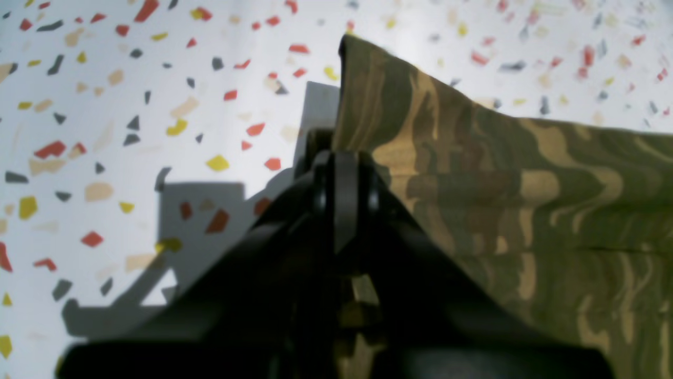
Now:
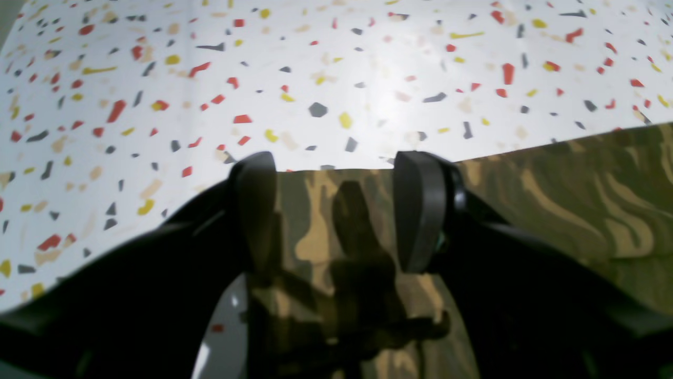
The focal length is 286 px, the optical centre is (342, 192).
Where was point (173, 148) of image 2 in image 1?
[215, 66]
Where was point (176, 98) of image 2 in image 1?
[222, 10]
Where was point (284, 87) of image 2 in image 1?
[349, 23]
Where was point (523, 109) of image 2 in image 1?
[602, 95]
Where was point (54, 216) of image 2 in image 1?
[60, 119]
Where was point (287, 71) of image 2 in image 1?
[354, 6]
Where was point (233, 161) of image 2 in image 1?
[286, 95]
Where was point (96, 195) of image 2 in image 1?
[115, 103]
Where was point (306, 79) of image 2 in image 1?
[375, 19]
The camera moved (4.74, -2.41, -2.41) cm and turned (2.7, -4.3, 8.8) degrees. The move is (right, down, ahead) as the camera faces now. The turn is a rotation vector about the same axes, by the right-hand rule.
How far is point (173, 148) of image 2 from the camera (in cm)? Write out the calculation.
Match in image 1: (215, 66)
Lens distortion: small
Without the rotation = (215, 66) rotated by (-2.7, 4.3, -8.8) degrees = (226, 104)
Disparity in x = 226 - 173 = 53 px
Pixels from centre = 226 - 342 = -116 px
Depth = (focal length * move right - pixels from centre * move ahead) / disparity = (286 * 4.74 - (-116) * (-2.41)) / 53 = (1355.64 - 279.56) / 53 = 1076.08 / 53 = 20.3 cm
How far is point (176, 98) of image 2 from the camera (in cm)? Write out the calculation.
Match in image 1: (222, 10)
Lens distortion: small
Without the rotation = (222, 10) rotated by (-2.7, 4.3, -8.8) degrees = (226, 51)
Disparity in x = 226 - 176 = 50 px
Pixels from centre = 226 - 342 = -116 px
Depth = (focal length * move right - pixels from centre * move ahead) / disparity = (286 * 4.74 - (-116) * (-2.41)) / 50 = (1355.64 - 279.56) / 50 = 1076.08 / 50 = 21.5 cm
